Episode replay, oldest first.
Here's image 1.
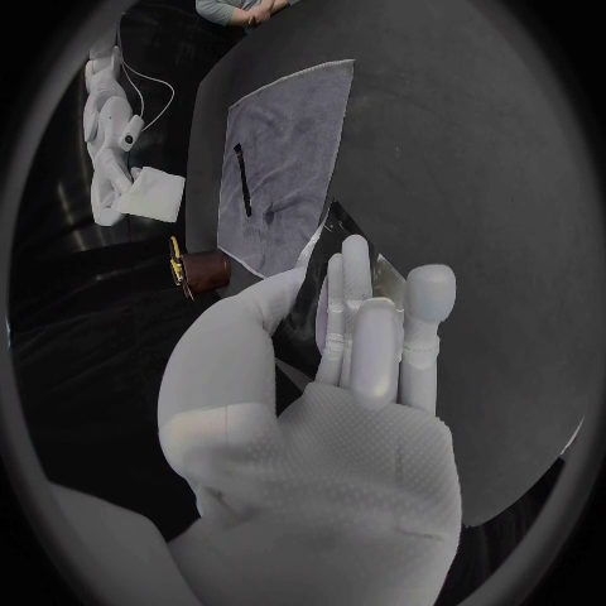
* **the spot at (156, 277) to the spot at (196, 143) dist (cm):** 81.4
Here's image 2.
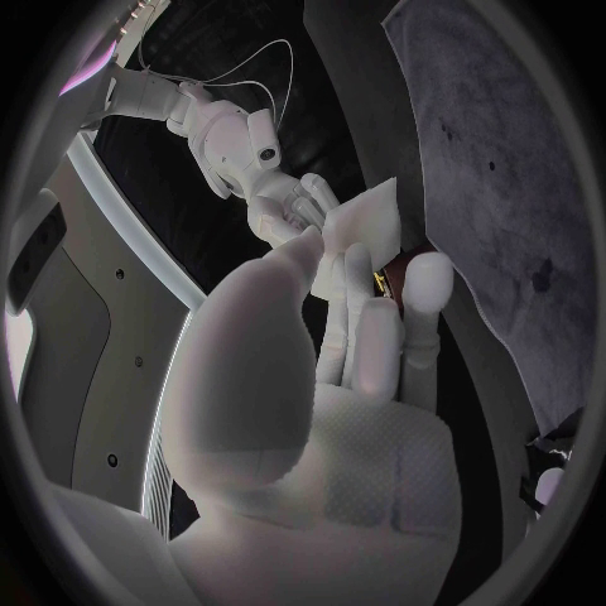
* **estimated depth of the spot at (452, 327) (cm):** 25.9
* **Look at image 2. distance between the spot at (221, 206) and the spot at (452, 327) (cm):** 137.2
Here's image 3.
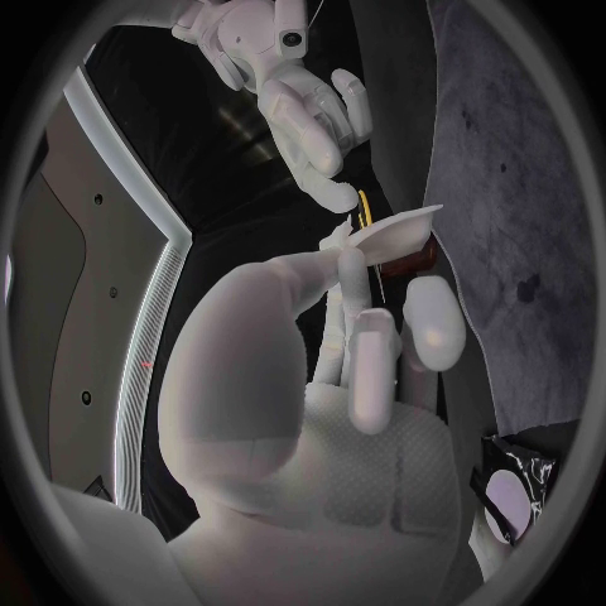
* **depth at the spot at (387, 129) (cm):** 33.4
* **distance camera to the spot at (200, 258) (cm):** 125.6
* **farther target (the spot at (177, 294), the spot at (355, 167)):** spot at (177, 294)
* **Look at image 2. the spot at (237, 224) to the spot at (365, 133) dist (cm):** 106.3
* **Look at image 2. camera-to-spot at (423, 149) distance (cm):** 17.3
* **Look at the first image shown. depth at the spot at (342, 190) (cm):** 18.8
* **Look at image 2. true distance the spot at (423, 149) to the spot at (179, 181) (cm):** 145.3
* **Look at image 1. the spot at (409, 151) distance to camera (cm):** 13.0
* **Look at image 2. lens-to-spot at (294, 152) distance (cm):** 92.4
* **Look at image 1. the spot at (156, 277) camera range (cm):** 88.6
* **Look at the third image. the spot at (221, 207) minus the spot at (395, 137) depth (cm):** 95.5
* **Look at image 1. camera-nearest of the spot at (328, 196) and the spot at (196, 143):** spot at (328, 196)
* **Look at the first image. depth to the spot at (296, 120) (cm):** 19.9
